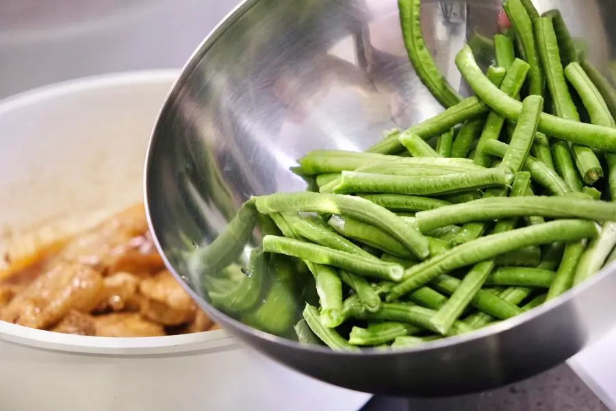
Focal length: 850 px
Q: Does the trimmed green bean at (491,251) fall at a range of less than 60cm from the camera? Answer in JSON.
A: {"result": true}
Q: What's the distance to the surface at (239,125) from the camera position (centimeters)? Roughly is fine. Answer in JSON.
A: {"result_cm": 34}
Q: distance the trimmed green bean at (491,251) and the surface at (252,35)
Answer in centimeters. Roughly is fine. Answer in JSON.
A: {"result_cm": 13}
